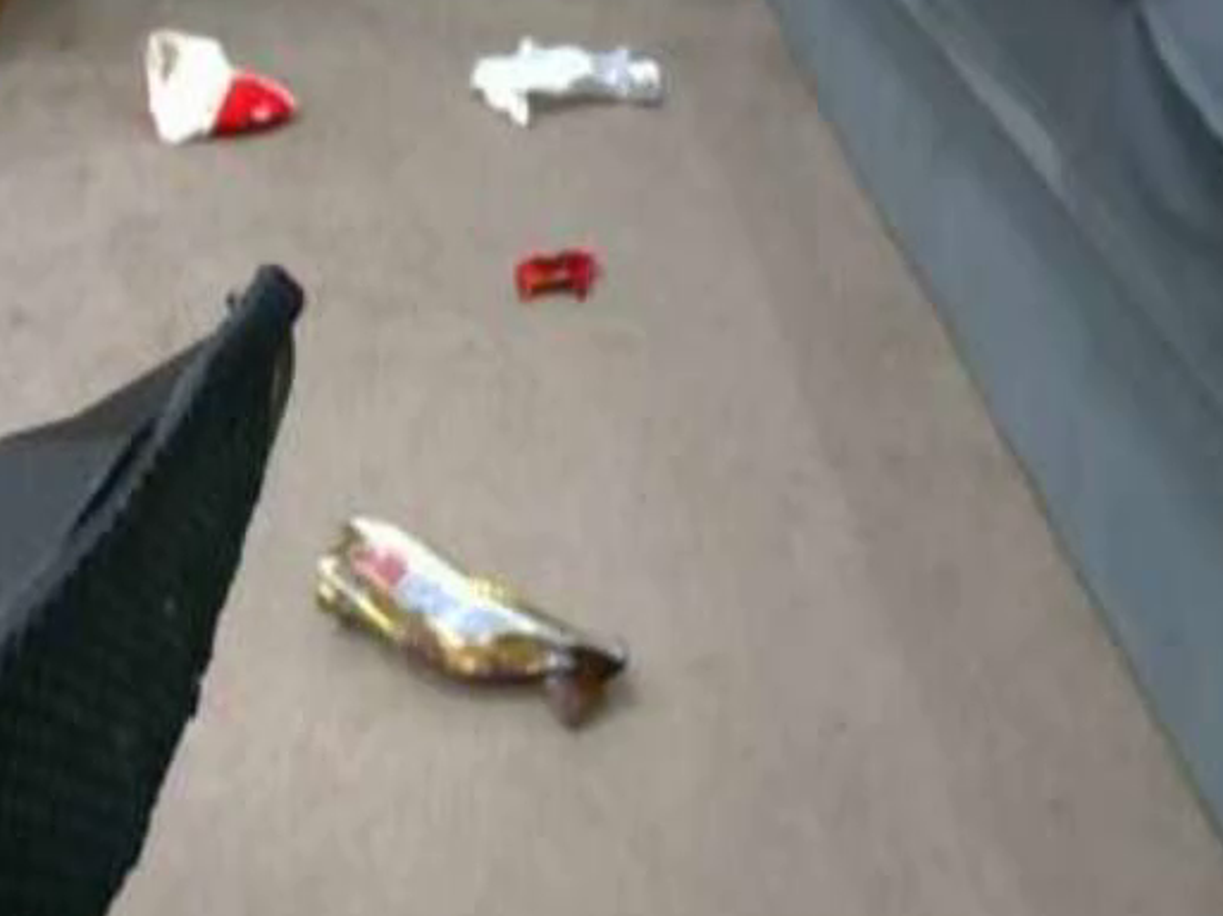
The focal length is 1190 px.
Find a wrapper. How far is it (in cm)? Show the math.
Position in the image: (466, 621)
Edges: (326, 551), (607, 698)
Apparent size = √((607 − 326)² + (698 − 551)²) = 317 px
True size ≈ 18.6 cm
Distance from the camera = focal length × true size ÷ apparent size = 1190 × 18.6 ÷ 317 = 69.8 cm
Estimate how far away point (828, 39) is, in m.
1.25
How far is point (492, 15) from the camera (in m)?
1.45
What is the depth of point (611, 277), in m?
1.01
